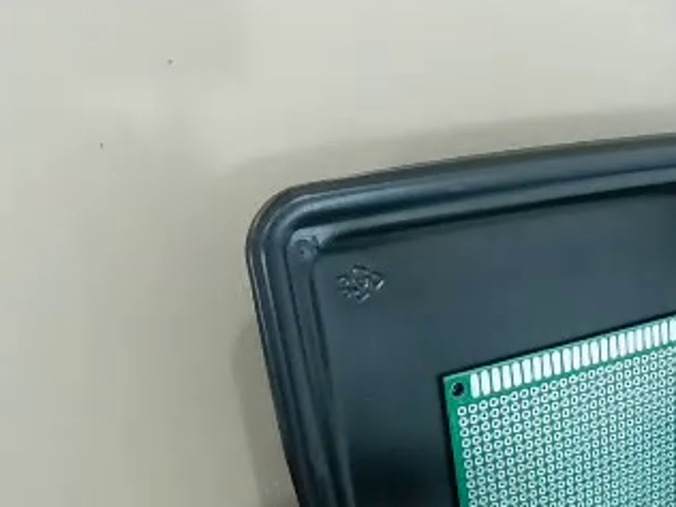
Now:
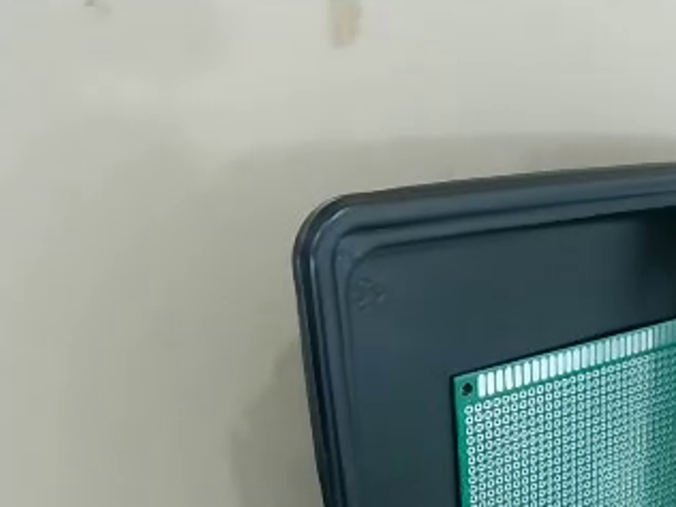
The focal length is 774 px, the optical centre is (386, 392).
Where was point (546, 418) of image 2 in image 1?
moved
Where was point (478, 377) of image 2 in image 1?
moved
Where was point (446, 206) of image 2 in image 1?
moved
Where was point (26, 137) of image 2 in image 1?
out of view
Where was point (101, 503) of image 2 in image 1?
out of view
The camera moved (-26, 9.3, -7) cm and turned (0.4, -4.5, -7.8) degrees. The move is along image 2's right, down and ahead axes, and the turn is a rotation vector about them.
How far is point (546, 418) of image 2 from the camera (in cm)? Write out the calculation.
In image 1: it moved, so can't triangulate
Depth by eye ≈ 17.2 cm
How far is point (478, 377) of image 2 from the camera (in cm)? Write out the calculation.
In image 1: it moved, so can't triangulate
Depth by eye ≈ 16.1 cm
